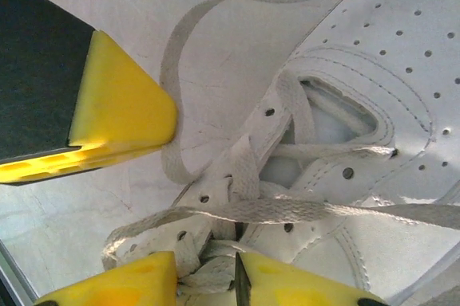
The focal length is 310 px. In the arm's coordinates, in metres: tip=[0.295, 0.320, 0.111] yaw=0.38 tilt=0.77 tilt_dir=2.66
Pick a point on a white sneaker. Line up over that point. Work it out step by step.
White sneaker: pixel (375, 68)
Where the gripper would land: (218, 262)
Error right in the image ≈ 0.046 m
Error up in the image ≈ 0.061 m
Image right, in the arm's axes = (cos(yaw), sin(yaw)) = (cos(0.38), sin(0.38)) = (0.929, 0.371)
Image up, in the arm's axes = (-sin(yaw), cos(yaw)) = (-0.371, 0.929)
Move = error right × image right + error up × image up = 0.046 × (0.929, 0.371) + 0.061 × (-0.371, 0.929) = (0.020, 0.074) m
Target = tip + move = (0.295, 0.320) + (0.020, 0.074) = (0.315, 0.394) m
Length of the move = √(0.020² + 0.074²) = 0.077 m
Lined up to begin with (within 0.02 m)? 0.077 ≥ 0.02, so no
